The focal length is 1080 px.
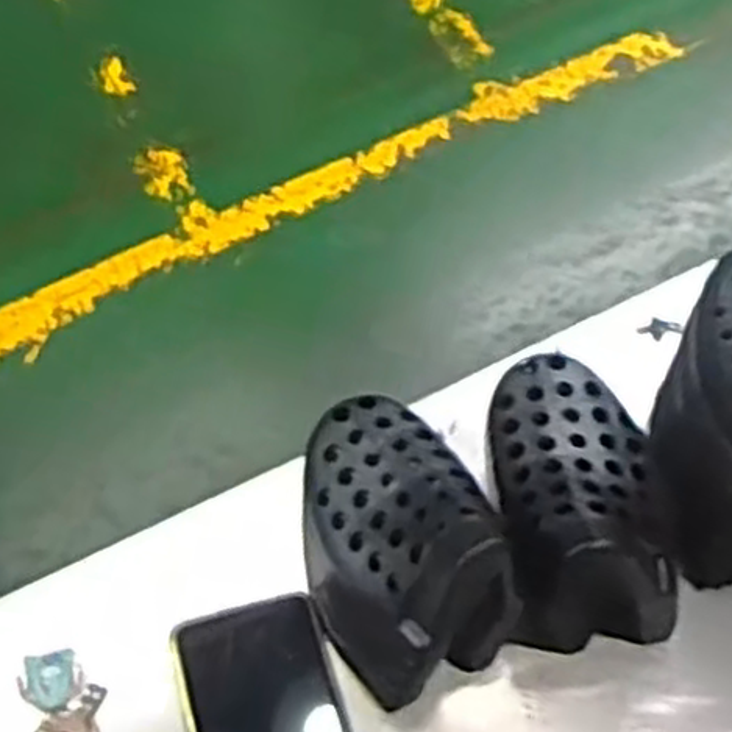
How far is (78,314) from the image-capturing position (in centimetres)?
66.7

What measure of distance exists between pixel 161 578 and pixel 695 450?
283 millimetres

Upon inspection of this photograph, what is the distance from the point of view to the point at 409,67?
77.0 centimetres

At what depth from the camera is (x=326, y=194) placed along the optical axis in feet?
2.317

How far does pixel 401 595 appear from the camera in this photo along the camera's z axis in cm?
46.1

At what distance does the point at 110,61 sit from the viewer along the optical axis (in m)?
0.765

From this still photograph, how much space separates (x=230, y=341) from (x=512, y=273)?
17.9cm

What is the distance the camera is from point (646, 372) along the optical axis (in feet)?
2.003

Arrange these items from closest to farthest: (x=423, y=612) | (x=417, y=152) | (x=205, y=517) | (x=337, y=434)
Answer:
(x=423, y=612) → (x=337, y=434) → (x=205, y=517) → (x=417, y=152)

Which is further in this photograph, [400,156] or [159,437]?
[400,156]

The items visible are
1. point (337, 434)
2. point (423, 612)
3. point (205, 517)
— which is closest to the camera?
point (423, 612)

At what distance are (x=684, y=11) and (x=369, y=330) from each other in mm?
338

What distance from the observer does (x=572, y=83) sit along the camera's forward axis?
2.445ft

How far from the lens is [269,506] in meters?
0.578

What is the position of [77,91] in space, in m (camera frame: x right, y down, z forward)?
(-0.199, -0.188, 0.755)

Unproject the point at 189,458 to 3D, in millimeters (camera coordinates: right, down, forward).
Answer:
(-106, 55, 642)

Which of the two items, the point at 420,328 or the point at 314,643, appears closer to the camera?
the point at 314,643

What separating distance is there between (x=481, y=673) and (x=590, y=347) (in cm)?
20.3

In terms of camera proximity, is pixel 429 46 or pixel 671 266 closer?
pixel 671 266

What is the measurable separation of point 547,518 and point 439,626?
2.58 inches

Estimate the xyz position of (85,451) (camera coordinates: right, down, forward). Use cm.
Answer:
(-16.9, 5.2, 64.2)

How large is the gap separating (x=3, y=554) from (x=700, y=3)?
1.966ft

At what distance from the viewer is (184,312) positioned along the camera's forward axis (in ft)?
2.193
